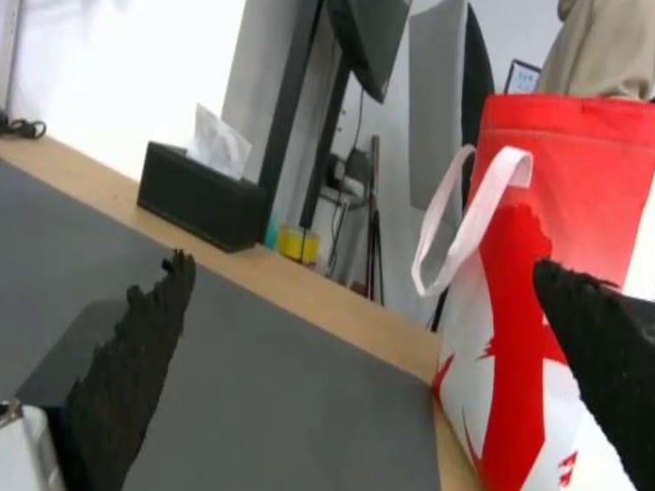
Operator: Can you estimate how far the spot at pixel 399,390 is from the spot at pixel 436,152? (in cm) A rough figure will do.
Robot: roughly 145 cm
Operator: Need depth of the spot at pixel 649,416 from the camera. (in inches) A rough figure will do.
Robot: roughly 3 in
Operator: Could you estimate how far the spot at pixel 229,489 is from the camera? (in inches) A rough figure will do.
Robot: roughly 12 in
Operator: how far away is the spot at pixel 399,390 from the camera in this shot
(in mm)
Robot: roughly 540 mm
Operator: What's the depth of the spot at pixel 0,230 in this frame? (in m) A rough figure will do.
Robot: roughly 0.48 m
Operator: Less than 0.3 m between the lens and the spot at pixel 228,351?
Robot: no
